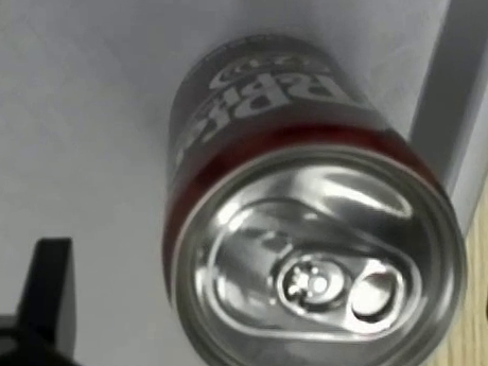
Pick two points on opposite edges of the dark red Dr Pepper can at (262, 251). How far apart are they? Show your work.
Physical size ~ 5.3 cm
Edges: (180, 318), (402, 139)
Size in pixels = sqrt((402 - 180)**2 + (318 - 139)**2) = 285 px
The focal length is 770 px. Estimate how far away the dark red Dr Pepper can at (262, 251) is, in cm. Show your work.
Distance = focal length * physical size / size in pixels = 770 * 5.3 / 285 = 14.3 cm
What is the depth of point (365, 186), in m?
0.137
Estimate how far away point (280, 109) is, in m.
0.152
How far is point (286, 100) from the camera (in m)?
0.157
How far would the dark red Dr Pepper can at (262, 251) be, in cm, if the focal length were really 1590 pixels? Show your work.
Distance = focal length * physical size / size in pixels = 1590 * 5.3 / 285 = 29.6 cm
